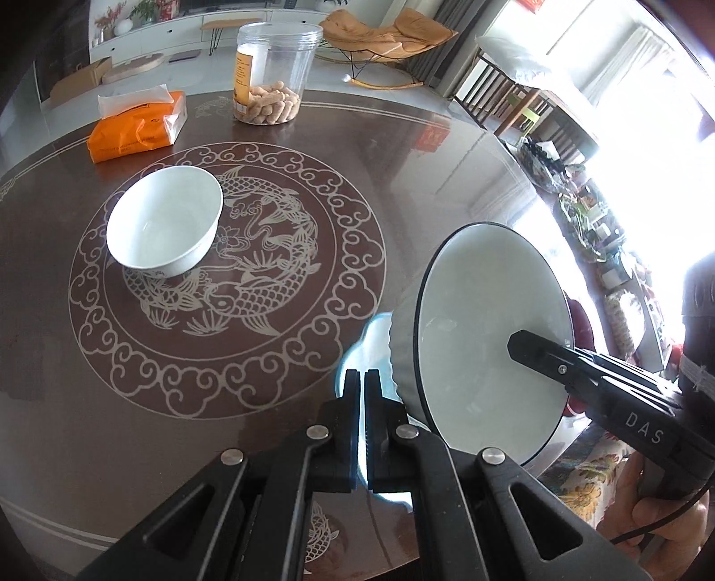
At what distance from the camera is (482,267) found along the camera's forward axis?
14.5 centimetres

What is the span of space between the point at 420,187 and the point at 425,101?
1.93 meters

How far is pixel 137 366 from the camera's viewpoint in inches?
6.90

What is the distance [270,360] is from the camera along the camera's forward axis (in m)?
0.22

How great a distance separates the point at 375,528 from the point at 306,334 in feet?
0.63

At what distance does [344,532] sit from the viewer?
17.9cm

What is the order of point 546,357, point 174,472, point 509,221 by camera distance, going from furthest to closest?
point 509,221 → point 174,472 → point 546,357

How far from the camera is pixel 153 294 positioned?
20.1cm

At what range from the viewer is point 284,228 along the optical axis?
26.9 cm

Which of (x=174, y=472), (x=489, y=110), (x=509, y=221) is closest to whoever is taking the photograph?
(x=174, y=472)

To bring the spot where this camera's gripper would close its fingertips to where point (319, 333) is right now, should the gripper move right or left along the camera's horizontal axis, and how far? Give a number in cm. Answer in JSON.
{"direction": "left", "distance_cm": 3.7}

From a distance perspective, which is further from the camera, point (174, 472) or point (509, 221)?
point (509, 221)

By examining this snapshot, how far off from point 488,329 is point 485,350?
13 millimetres

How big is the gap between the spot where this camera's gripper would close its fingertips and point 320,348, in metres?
0.11

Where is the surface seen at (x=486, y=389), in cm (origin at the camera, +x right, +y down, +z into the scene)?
(7.1, 4.7, 14.1)

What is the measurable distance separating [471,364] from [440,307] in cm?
3.9

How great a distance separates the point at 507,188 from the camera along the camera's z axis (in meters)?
0.47

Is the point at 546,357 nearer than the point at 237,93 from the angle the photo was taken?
Yes

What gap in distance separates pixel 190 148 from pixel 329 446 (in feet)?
1.27

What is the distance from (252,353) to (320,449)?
0.536ft

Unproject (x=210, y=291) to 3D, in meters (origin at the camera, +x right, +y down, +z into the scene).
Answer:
(-0.137, -0.014, 0.222)

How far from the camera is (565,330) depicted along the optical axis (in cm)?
12.9

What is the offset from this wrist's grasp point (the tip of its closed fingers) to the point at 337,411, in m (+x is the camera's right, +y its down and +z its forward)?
(-0.009, 0.003, -0.037)

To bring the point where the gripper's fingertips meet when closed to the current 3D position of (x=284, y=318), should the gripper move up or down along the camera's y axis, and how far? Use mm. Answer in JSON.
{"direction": "up", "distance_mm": 24}

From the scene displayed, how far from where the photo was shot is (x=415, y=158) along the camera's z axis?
39.4 cm

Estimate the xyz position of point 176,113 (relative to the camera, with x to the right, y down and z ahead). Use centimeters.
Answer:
(-24.8, -26.0, 23.5)

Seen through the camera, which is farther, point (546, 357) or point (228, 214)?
point (228, 214)
